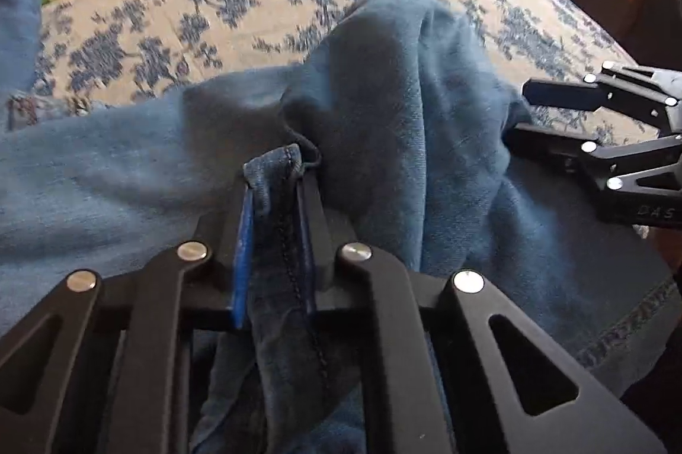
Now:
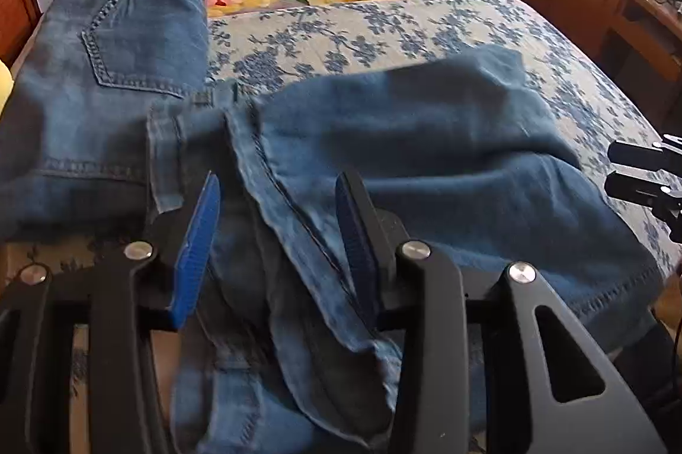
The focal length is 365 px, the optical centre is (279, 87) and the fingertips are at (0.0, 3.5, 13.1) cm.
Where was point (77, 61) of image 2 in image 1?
out of view
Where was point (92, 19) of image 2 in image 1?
out of view
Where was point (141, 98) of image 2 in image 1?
out of view
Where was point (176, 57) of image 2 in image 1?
out of view
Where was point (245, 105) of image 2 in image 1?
[19, 131]
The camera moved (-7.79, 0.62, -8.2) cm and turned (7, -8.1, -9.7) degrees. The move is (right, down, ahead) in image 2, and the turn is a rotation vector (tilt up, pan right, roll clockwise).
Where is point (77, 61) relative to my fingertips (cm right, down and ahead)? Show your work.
In image 1: out of view, so can't triangulate
Depth ≈ 26.2 cm
Right of the camera ≈ -16.3 cm
Down from the camera ≈ -2.1 cm
From the fingertips = (right, down, depth) - fingertips = (-16.3, -2.1, 26.2) - (0.0, 3.5, 13.1) = (-16.3, -5.6, 13.1) cm
Between the fingers? no
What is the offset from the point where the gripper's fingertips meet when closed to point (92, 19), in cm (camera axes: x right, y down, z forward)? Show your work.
In image 1: out of view, so can't triangulate
Depth ≈ 30.3 cm
Right of the camera ≈ -17.3 cm
Down from the camera ≈ -6.2 cm
From the fingertips = (right, down, depth) - fingertips = (-17.3, -6.2, 30.3) - (0.0, 3.5, 13.1) = (-17.3, -9.7, 17.2) cm
Between the fingers? no
